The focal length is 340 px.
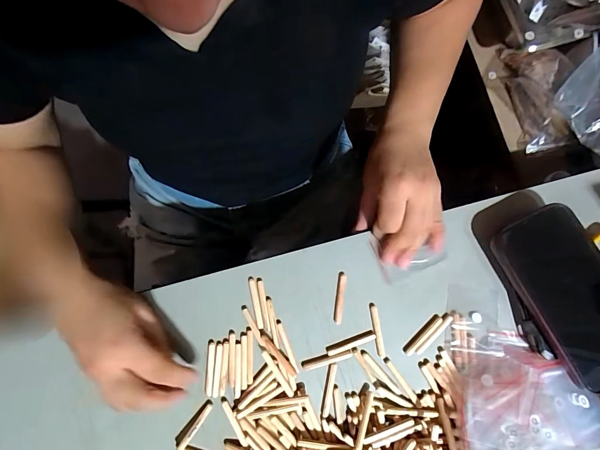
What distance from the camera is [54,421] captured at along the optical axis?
1.064ft

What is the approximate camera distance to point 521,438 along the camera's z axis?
11.65 inches

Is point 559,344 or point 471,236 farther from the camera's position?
point 471,236

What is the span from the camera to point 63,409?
0.329 m

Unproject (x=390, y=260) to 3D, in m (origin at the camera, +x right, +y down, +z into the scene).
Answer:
(0.091, 0.037, 0.348)

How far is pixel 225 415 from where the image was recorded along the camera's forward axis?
32.9cm

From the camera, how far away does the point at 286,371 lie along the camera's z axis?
12.96 inches

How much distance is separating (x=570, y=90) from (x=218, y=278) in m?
0.415

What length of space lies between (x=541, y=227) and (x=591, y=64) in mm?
181

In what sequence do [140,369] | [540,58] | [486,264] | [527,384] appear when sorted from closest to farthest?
[140,369], [527,384], [486,264], [540,58]

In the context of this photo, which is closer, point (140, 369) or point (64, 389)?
point (140, 369)

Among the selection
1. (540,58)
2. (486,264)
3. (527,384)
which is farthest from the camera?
(540,58)

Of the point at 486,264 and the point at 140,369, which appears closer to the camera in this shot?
the point at 140,369

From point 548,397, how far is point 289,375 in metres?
0.233

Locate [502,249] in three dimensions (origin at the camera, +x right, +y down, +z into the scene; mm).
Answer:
(194, 24, 330)

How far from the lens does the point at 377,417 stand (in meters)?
0.321

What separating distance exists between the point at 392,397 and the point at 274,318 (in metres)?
0.134

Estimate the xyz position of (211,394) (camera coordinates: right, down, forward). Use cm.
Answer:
(-8.5, 16.4, 32.9)

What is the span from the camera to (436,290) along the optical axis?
0.351 metres

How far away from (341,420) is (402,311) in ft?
0.389

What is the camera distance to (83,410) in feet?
1.080

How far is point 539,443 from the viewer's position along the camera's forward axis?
0.967ft
